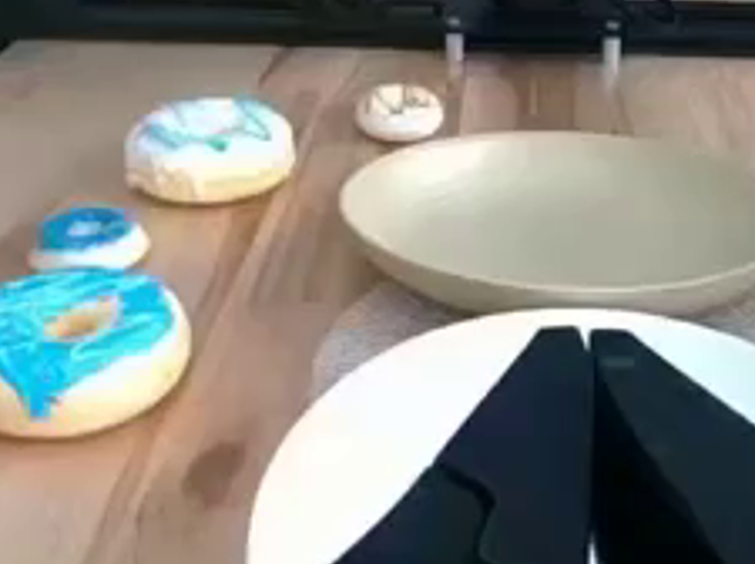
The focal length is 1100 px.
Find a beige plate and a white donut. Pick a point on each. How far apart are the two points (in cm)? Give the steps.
Beige plate: pixel (515, 219), depth: about 50.5 cm
White donut: pixel (209, 149), depth: about 53.0 cm
Offset across the image: about 15.1 cm
Depth offset = 53.0 - 50.5 = 2.5 cm
Distance = sqrt(offset across the image^2 + depth offset^2) = sqrt(15.1^2 + 2.5^2) = 15.3 cm
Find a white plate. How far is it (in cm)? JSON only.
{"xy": [374, 431], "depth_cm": 33.8}
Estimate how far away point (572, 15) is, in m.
0.756
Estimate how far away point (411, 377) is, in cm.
35.3
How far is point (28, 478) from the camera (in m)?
0.353
